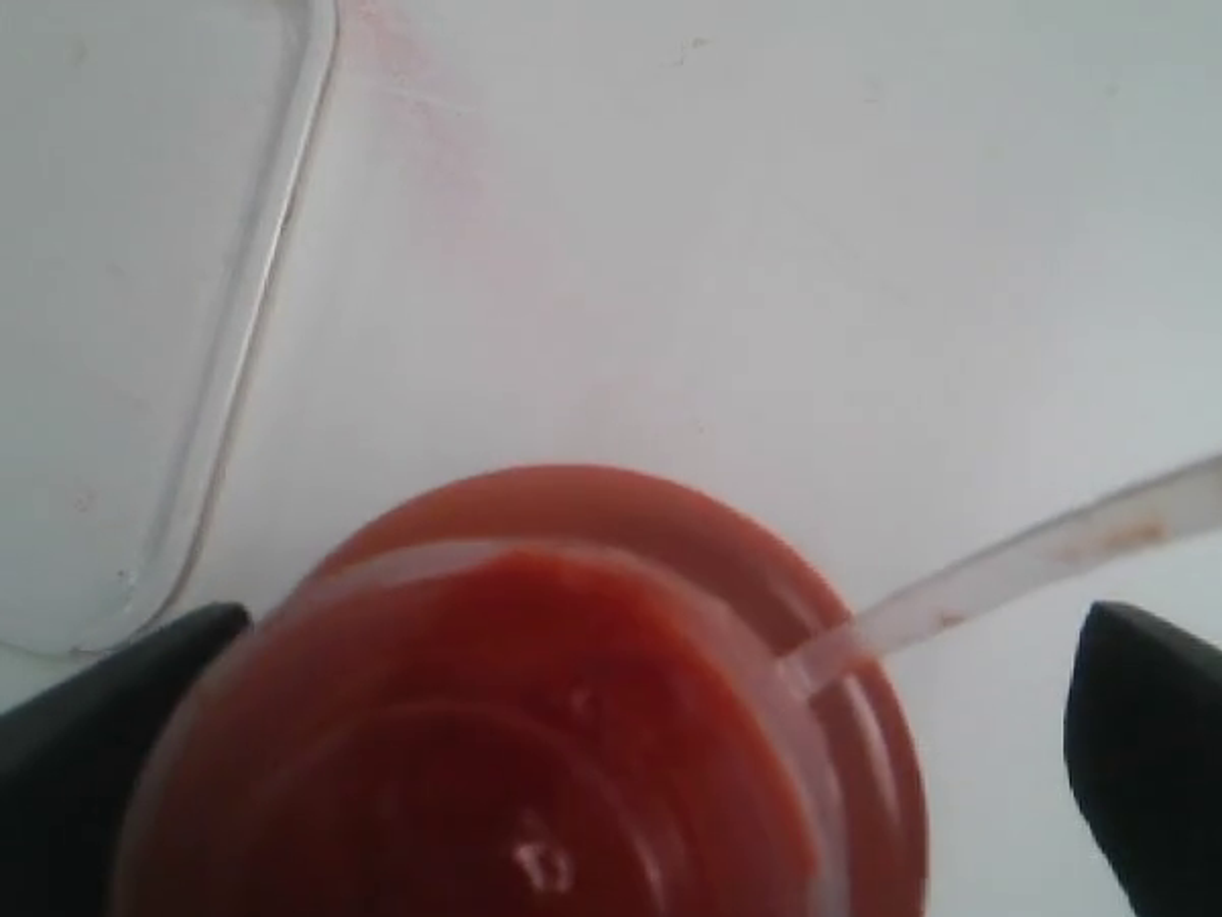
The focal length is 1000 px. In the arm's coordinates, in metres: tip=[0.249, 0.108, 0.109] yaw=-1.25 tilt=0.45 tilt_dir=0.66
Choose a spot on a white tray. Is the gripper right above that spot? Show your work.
White tray: at (155, 116)
Spot straight below the gripper: (722, 623)
Error right in the image ≈ -0.155 m
Error up in the image ≈ 0.130 m
Image right, in the arm's axes = (cos(yaw), sin(yaw)) = (cos(-1.25), sin(-1.25)) = (0.315, -0.949)
Image up, in the arm's axes = (-sin(yaw), cos(yaw)) = (0.949, 0.315)
Move = error right × image right + error up × image up = -0.155 × (0.315, -0.949) + 0.130 × (0.949, 0.315) = (0.075, 0.188) m
Target = tip + move = (0.249, 0.108) + (0.075, 0.188) = (0.324, 0.296) m
Length of the move = √(0.075² + 0.188²) = 0.202 m
Lined up (within 0.02 m)? 0.202 ≥ 0.02, so no
